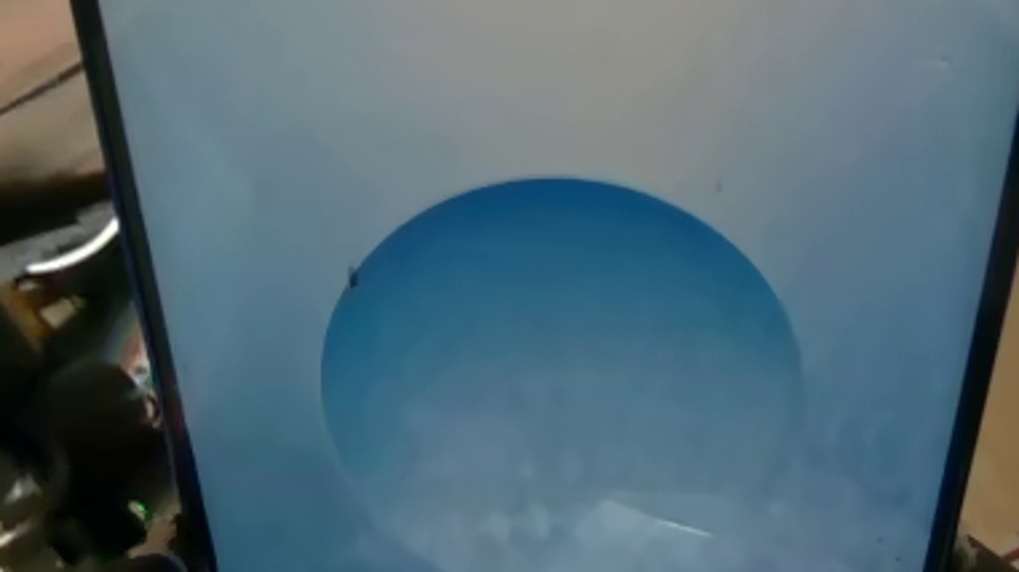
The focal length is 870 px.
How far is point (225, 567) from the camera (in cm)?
9.2
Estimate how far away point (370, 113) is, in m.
0.074
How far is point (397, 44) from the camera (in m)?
0.071
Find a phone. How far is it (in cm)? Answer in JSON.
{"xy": [568, 68], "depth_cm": 7.2}
